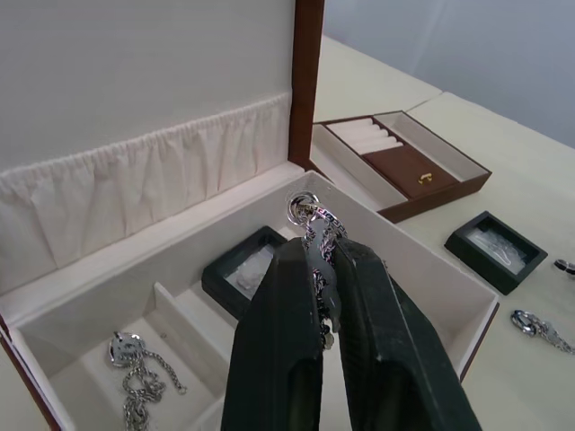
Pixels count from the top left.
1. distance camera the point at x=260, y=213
26.2 cm
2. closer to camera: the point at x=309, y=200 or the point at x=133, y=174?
the point at x=309, y=200
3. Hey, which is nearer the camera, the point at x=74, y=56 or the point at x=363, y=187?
the point at x=74, y=56
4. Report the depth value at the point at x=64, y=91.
15.7 cm
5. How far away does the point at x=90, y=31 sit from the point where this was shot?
15.5 cm
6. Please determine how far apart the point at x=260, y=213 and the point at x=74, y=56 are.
14.8 cm
